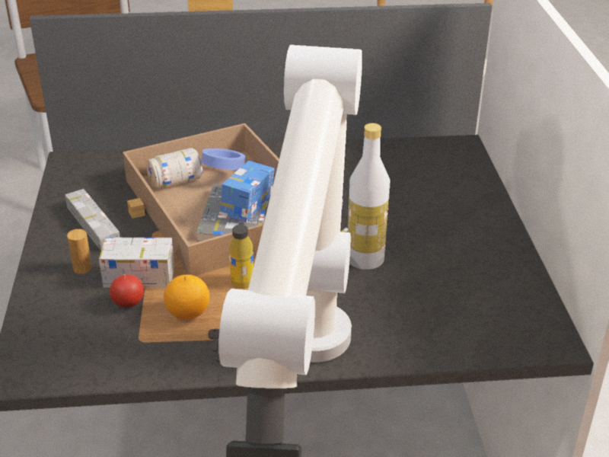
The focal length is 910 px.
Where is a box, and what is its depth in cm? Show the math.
Pixel: (138, 260)
Edge pixels: (100, 262), (173, 262)
Size in pixels = 173 − 100 = 73 px
Real size ≈ 13.9 cm
Distance = focal length × real size / size in pixels = 910 × 13.9 / 73 = 173.3 cm
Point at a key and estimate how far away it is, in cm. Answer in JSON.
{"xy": [214, 337], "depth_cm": 164.2}
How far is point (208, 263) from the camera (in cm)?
179.0
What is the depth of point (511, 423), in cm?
210.0
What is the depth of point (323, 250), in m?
1.494
